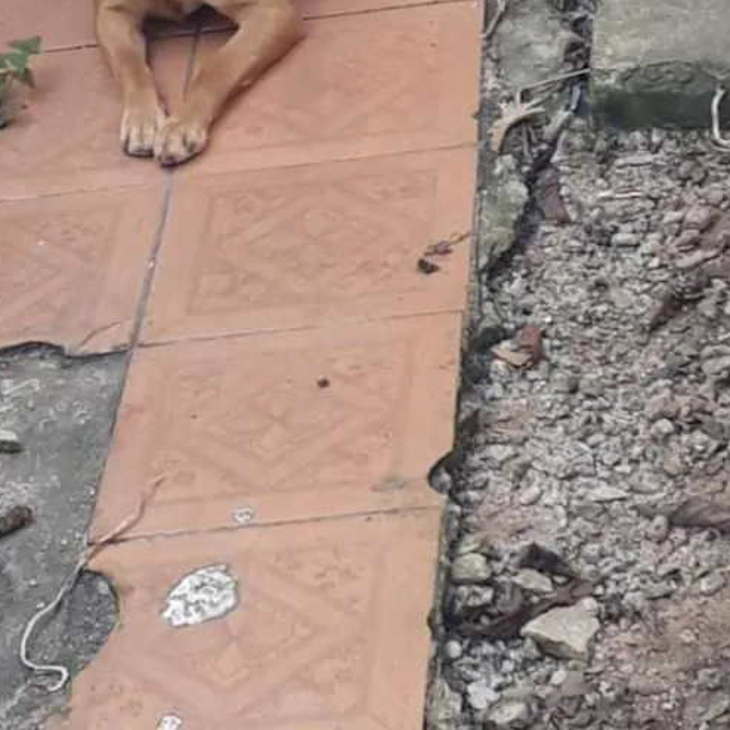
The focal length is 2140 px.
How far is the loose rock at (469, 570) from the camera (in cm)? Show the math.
Endpoints: (450, 570), (492, 570)
Actual size: about 5.0 cm
Size in pixels = 492 - 450 = 42 px
Depth = focal length * actual size / size in pixels = 2140 * 5.0 / 42 = 254.8 cm
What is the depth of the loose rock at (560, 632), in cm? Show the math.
Endpoints: (521, 629), (599, 629)
Actual size: about 9.1 cm
Size in pixels = 599 - 521 = 78 px
Depth = focal length * actual size / size in pixels = 2140 * 9.1 / 78 = 249.7 cm
